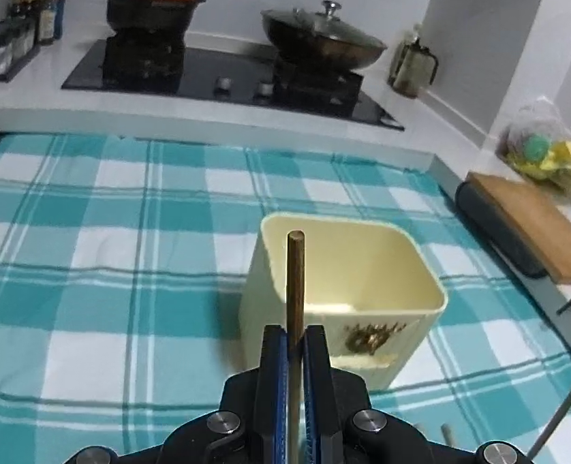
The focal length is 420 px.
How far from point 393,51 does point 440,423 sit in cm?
123.7

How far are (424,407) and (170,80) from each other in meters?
0.760

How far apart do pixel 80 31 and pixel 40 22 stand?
173 mm

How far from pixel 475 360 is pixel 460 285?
0.144 metres

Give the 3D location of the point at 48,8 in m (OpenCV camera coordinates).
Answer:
(-0.622, -0.583, 0.859)

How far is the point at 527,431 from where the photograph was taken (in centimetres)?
39.1

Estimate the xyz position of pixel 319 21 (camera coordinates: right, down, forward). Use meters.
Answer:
(0.078, -0.492, 0.897)

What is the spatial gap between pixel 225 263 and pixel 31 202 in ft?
0.937

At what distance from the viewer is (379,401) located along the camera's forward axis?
39.5 centimetres

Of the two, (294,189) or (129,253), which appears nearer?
(129,253)

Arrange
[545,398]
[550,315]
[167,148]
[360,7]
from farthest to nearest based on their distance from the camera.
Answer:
[360,7]
[167,148]
[550,315]
[545,398]

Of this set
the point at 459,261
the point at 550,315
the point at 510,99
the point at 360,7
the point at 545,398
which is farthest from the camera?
the point at 360,7

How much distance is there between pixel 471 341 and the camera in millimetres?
496

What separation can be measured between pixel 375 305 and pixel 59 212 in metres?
0.418

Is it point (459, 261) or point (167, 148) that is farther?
point (167, 148)

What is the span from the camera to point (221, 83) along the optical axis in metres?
0.813

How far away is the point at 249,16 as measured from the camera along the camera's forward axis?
1.137 m

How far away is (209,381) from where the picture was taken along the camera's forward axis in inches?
14.65

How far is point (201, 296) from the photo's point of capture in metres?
0.458

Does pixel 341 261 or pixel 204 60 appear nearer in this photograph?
pixel 341 261

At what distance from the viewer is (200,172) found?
665 millimetres

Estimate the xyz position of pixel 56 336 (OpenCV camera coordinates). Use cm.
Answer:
(-22.3, 10.1, 35.8)

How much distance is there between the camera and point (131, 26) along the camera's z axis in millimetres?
793
